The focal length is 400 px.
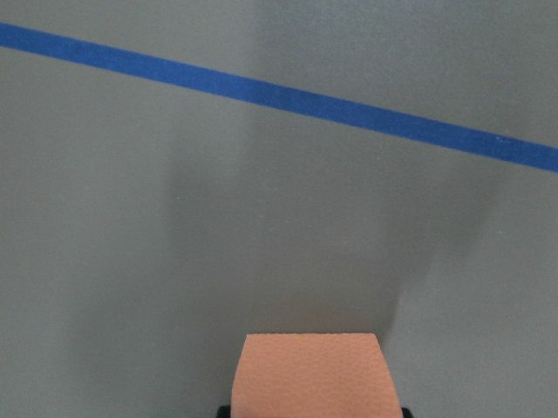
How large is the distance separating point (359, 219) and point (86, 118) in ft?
0.43

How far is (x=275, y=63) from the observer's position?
0.569ft

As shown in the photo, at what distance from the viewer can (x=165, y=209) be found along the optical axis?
0.19 metres

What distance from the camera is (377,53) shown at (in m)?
0.17

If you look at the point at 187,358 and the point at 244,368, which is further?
the point at 187,358

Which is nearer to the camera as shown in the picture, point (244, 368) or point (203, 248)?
point (244, 368)

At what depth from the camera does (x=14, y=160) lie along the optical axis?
186mm

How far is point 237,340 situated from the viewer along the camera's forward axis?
19.4 cm

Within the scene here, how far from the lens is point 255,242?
186mm

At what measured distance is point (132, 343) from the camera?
0.20m

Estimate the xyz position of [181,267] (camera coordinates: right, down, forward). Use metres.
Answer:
(-0.046, 0.028, 0.190)

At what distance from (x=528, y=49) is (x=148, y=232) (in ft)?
0.60

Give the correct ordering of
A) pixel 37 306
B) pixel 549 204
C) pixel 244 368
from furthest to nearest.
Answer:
pixel 37 306 → pixel 549 204 → pixel 244 368

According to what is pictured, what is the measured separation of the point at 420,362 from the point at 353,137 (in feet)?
0.36

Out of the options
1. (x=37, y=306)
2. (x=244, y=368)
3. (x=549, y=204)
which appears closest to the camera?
(x=244, y=368)

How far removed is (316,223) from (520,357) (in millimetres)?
115

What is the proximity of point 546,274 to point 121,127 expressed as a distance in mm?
203

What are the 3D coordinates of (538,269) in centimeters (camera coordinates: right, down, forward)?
(11.7, 2.8, 18.1)

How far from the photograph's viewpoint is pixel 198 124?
179 millimetres

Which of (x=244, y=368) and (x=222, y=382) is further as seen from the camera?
(x=222, y=382)

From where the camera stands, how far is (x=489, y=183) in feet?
0.58

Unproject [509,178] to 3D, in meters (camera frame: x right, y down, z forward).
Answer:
(0.101, -0.013, 0.176)

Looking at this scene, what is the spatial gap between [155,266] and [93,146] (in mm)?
62
